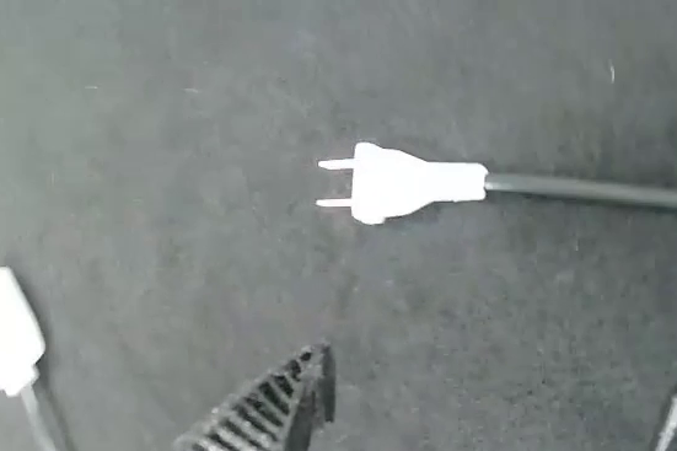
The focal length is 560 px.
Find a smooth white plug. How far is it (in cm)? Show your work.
Position in the image: (395, 183)
Edges: (395, 216), (407, 154)
Size in the image = sqrt((407 - 395)^2 + (216 - 154)^2) = 63 px
True size ≈ 2.1 cm
Distance = focal length * true size / size in the image = 560 * 2.1 / 63 = 18.7 cm
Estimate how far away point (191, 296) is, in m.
0.232
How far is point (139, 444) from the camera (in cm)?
24.9
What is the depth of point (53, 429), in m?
0.278
